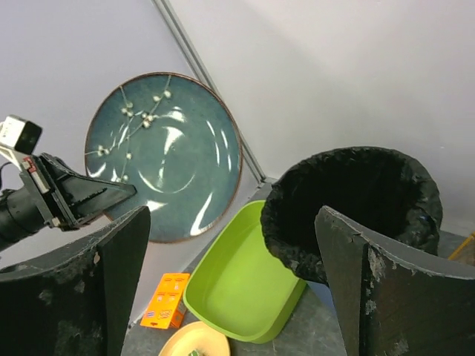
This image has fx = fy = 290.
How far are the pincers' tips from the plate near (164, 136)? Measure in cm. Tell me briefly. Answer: The fingertips are 25.9 centimetres from the plate near (164, 136).
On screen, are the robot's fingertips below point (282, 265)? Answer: No.
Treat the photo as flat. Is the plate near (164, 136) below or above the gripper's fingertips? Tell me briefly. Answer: In the photo, the plate near (164, 136) is above the gripper's fingertips.
